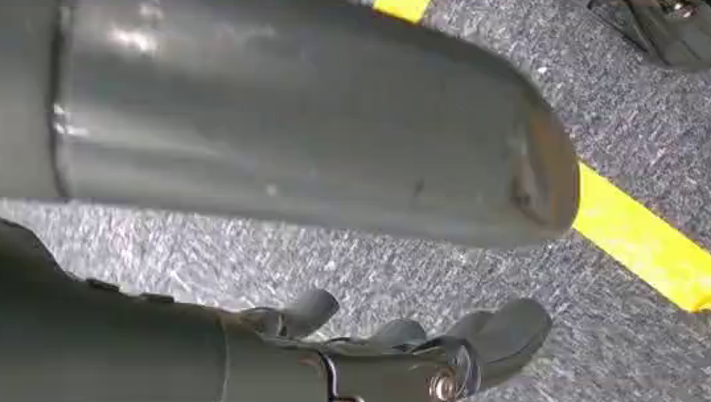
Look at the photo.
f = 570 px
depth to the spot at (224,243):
84.2 centimeters.
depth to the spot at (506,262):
66.4 centimeters.
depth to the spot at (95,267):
96.4 centimeters.
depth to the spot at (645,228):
58.2 centimeters.
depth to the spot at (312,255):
78.0 centimeters.
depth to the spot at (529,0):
61.1 centimeters.
